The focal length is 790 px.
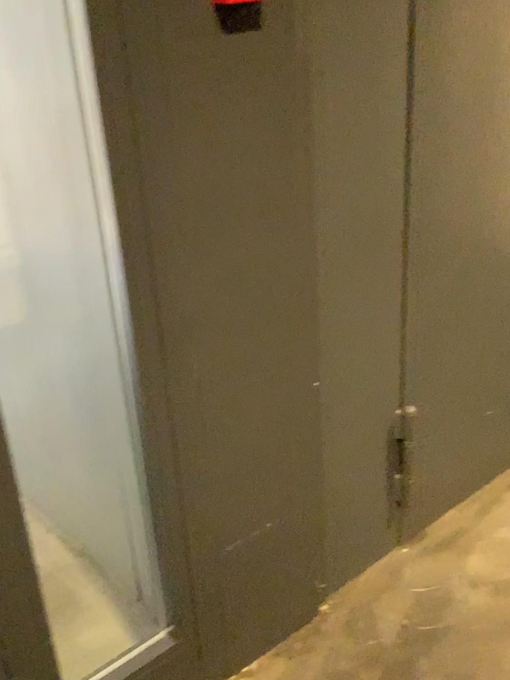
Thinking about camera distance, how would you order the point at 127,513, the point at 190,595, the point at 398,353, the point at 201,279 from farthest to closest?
1. the point at 398,353
2. the point at 127,513
3. the point at 190,595
4. the point at 201,279

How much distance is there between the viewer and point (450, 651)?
6.23 feet

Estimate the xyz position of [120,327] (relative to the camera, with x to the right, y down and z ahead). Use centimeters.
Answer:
(-24, -2, 140)

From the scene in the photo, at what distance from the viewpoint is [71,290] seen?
1.72m

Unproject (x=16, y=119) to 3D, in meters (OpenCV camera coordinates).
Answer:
(-0.51, -0.47, 1.67)

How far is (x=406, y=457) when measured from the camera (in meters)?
2.18

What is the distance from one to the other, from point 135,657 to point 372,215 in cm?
110

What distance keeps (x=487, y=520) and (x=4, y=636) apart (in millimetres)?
1472

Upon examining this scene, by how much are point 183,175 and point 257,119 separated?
0.20 m

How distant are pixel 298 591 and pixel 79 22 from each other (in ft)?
4.66

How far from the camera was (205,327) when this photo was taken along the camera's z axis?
151cm

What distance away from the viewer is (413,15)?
1693mm

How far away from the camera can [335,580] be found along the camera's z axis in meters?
2.09

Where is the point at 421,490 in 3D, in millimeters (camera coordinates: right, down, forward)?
(479, 436, 2282)

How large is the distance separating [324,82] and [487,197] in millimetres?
720

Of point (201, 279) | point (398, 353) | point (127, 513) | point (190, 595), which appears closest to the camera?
point (201, 279)

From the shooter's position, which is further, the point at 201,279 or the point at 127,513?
the point at 127,513

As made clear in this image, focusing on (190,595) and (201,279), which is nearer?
(201,279)

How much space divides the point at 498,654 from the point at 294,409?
2.54ft

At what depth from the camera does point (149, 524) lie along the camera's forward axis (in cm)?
158

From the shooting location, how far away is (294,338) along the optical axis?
1.72 meters

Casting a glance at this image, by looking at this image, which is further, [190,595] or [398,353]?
[398,353]

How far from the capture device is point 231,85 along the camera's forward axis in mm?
1391
